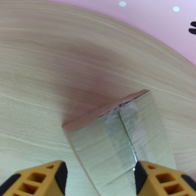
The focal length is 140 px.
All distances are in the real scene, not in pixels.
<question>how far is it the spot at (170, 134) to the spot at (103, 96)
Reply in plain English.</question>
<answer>Straight-line distance, the spot at (170, 134) to the spot at (103, 96): 26.9 centimeters.</answer>
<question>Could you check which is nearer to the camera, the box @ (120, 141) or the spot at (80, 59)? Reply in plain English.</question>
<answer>Of the box @ (120, 141) and the spot at (80, 59), the one in front from the camera's view is the box @ (120, 141).</answer>
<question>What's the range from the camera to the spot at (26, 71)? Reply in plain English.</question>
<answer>The camera sees the spot at (26, 71) at a depth of 29.0 centimeters.</answer>
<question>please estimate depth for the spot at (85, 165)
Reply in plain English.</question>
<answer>In camera coordinates, the spot at (85, 165) has a depth of 14.2 centimeters.</answer>
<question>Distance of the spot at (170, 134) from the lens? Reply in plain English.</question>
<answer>The distance between the lens and the spot at (170, 134) is 39.5 centimeters.</answer>
